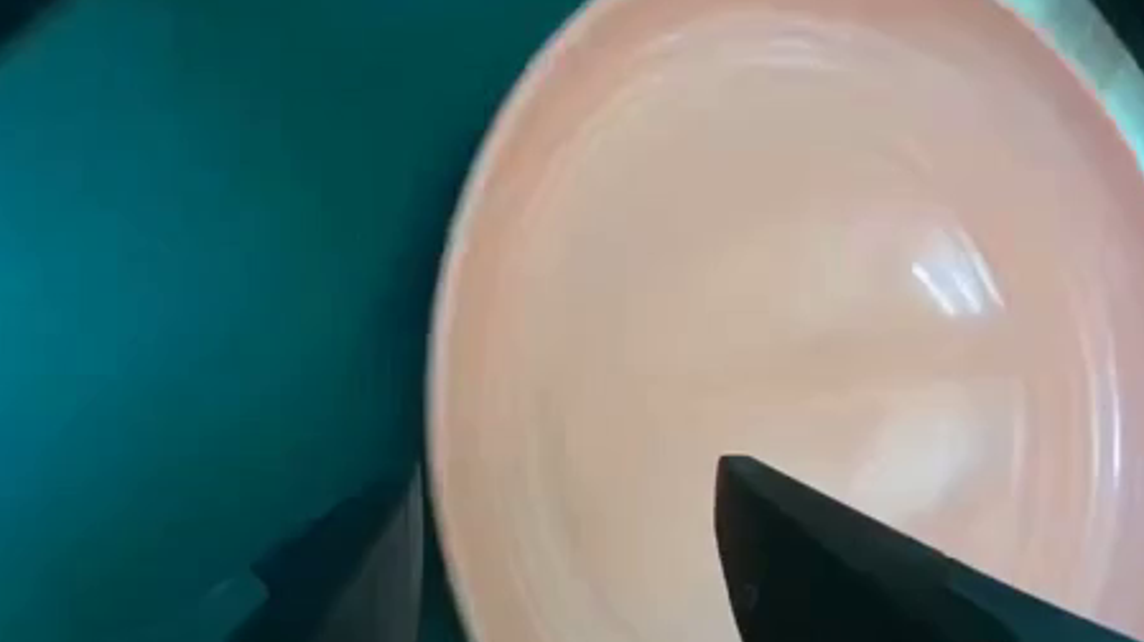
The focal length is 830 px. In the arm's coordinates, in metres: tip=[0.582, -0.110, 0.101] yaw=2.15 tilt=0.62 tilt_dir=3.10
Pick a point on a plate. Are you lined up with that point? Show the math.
Plate: pixel (844, 370)
Spot straight below the gripper: (393, 486)
Gap right in the image ≈ 0.122 m
Gap up in the image ≈ 0.030 m
Image right, in the arm's axes = (cos(yaw), sin(yaw)) = (cos(2.15), sin(2.15)) = (-0.547, 0.837)
Image up, in the arm's axes = (-sin(yaw), cos(yaw)) = (-0.837, -0.547)
Move = gap right × image right + gap up × image up = 0.122 × (-0.547, 0.837) + 0.030 × (-0.837, -0.547) = (-0.092, 0.086) m
Goal = tip + move = (0.582, -0.110) + (-0.092, 0.086) = (0.490, -0.024) m
Distance to move = √((-0.092)² + 0.086²) = 0.126 m
Lined up (within 0.02 m)? 0.126 ≥ 0.02, so no
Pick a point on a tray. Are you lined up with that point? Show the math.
Tray: pixel (1, 398)
Spot straight below the gripper: (393, 486)
Gap right in the image ≈ -0.081 m
Gap up in the image ≈ 0.018 m
Image right, in the arm's axes = (cos(yaw), sin(yaw)) = (cos(2.15), sin(2.15)) = (-0.547, 0.837)
Image up, in the arm's axes = (-sin(yaw), cos(yaw)) = (-0.837, -0.547)
Move = gap right × image right + gap up × image up = -0.081 × (-0.547, 0.837) + 0.018 × (-0.837, -0.547) = (0.029, -0.078) m
Goal = tip + move = (0.582, -0.110) + (0.029, -0.078) = (0.611, -0.188) m
Distance to move = √(0.029² + (-0.078)²) = 0.083 m
Lined up (within 0.02 m)? 0.083 ≥ 0.02, so no
